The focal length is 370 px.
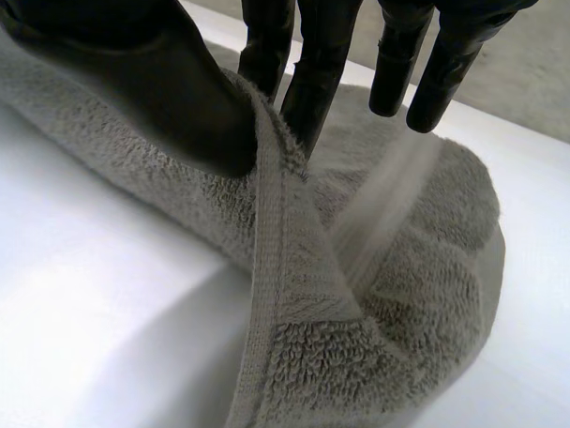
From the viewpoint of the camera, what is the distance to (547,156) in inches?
19.70

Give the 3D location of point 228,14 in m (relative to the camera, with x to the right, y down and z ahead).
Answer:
(-0.121, -0.425, 0.776)

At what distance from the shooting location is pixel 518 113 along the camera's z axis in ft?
1.921

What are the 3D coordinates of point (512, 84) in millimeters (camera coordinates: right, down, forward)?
(355, -201, 576)

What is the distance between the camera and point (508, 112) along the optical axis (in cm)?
59.2

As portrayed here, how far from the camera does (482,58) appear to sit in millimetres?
582

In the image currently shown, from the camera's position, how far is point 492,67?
58.0 centimetres

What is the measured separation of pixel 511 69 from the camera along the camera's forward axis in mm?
569

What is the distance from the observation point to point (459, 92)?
0.616 metres

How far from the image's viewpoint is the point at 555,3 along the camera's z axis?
51.3cm

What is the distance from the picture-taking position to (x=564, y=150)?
0.529 m
